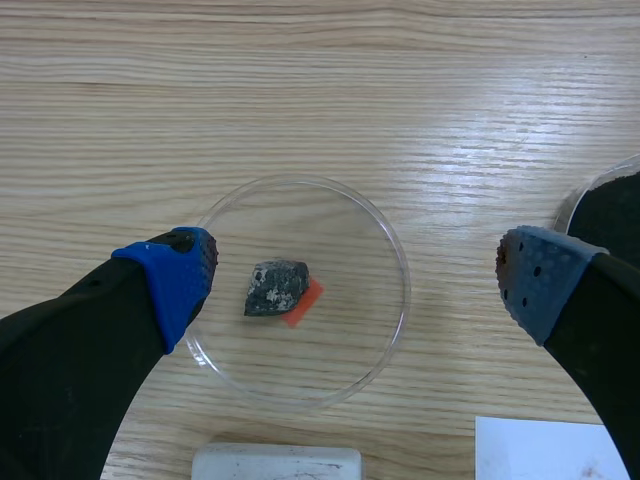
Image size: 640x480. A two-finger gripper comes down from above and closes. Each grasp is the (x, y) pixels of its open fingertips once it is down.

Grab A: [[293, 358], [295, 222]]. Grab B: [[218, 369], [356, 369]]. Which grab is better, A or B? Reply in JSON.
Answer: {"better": "A", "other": "misses"}

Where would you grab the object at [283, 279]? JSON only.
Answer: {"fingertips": [[266, 346], [296, 235]]}

